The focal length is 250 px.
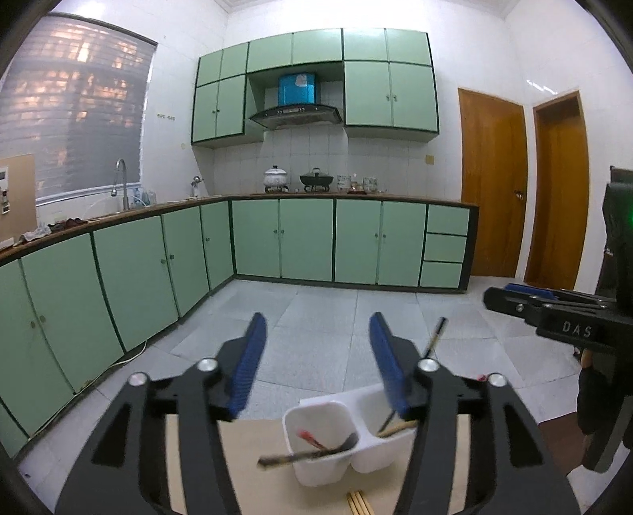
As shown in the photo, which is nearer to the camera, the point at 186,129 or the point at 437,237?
the point at 437,237

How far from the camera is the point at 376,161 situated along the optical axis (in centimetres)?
222.4

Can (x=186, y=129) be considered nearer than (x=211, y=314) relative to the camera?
No

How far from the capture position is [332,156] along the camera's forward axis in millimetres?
2295

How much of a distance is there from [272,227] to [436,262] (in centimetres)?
139.8

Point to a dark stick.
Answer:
[434, 336]

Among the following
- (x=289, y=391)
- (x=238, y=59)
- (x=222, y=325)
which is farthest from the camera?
(x=238, y=59)

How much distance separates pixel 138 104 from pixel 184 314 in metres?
1.72

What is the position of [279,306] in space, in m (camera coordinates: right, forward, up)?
(-0.272, 1.759, -0.361)

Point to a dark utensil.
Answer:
(312,450)

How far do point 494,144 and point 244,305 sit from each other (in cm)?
285.3

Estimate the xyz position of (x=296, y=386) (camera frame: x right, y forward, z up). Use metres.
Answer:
(-0.090, 1.011, -0.586)

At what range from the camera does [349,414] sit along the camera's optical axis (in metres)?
0.22

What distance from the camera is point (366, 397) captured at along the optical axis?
0.24 meters

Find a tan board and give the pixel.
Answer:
(252, 469)

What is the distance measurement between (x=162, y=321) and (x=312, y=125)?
2184 millimetres

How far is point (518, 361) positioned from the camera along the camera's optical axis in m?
0.97

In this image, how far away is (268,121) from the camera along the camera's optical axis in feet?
6.62

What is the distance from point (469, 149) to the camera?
6.430 ft

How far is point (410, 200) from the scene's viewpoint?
1.75 meters
